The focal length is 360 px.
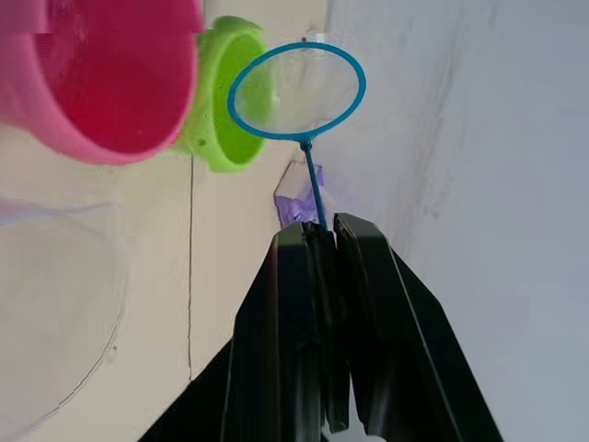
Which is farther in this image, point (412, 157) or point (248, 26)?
point (412, 157)

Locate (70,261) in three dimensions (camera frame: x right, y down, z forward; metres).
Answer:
(-0.175, 0.034, 0.279)

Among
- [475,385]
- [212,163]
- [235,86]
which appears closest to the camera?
[475,385]

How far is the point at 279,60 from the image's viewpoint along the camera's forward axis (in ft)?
0.629

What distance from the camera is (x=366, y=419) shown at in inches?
2.56

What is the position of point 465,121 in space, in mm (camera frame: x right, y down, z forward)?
(314, -178, 666)

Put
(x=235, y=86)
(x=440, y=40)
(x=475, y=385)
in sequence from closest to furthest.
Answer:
1. (x=475, y=385)
2. (x=235, y=86)
3. (x=440, y=40)

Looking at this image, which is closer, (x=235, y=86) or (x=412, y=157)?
(x=235, y=86)

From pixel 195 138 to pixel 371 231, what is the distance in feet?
0.718

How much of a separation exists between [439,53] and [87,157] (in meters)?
0.666

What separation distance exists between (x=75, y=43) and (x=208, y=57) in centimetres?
8.0

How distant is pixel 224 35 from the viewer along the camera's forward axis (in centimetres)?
25.3

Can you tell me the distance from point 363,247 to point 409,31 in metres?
0.725

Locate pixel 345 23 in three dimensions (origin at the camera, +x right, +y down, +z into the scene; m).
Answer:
(0.098, -0.379, 0.704)

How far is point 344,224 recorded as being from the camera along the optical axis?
0.081 metres

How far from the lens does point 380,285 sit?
63 millimetres

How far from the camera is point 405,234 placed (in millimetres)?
789

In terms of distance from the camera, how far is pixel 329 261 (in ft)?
0.246

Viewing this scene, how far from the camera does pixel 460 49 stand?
0.638 m

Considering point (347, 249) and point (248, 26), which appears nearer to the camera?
point (347, 249)

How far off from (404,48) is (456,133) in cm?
18.7

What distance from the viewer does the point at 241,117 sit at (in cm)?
19.1

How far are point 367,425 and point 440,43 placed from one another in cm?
72.9
